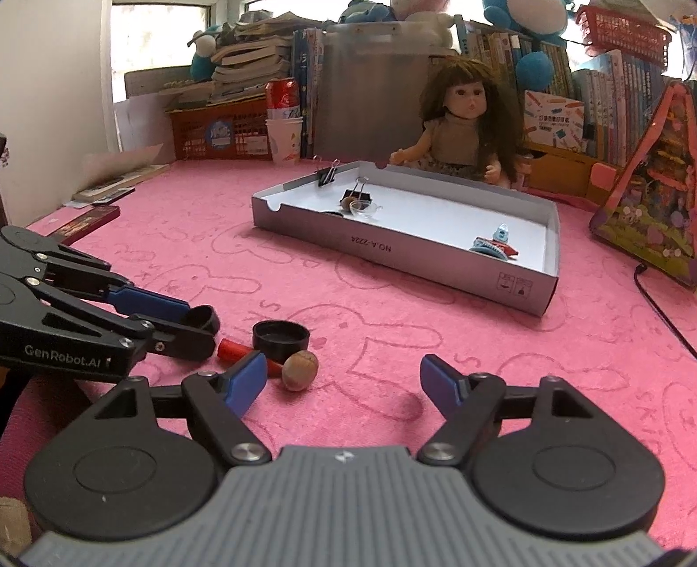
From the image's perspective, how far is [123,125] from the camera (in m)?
0.634

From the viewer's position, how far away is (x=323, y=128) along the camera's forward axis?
0.635 m

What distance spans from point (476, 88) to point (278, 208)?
36.5 centimetres

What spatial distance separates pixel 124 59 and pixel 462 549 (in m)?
1.046

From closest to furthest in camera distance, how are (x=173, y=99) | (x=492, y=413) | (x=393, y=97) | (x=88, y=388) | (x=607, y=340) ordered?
(x=492, y=413) → (x=88, y=388) → (x=607, y=340) → (x=393, y=97) → (x=173, y=99)

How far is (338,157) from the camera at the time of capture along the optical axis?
644 mm

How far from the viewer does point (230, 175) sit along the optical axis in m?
0.574

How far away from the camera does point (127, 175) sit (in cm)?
61.8

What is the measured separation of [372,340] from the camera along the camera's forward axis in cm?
20.4

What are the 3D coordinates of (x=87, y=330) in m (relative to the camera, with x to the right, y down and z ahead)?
(-0.106, 0.020, 0.102)

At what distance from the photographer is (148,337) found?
0.449 feet

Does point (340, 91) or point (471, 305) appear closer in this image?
point (471, 305)

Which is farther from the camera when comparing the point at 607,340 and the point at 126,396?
the point at 607,340

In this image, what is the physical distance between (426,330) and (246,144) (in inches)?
26.46

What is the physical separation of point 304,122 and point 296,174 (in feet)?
0.549

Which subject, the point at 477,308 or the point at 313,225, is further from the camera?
the point at 313,225

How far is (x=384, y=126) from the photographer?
23.25 inches

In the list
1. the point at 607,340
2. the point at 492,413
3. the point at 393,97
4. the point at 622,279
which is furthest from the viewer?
the point at 393,97

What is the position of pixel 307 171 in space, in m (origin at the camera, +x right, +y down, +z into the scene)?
(-0.074, -0.204, 0.578)

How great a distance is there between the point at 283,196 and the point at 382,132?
32.8cm

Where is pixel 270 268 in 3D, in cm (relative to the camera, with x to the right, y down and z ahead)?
(-6.6, -1.3, 27.5)

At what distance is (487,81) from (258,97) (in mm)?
463

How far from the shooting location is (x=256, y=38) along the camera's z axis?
57.5cm
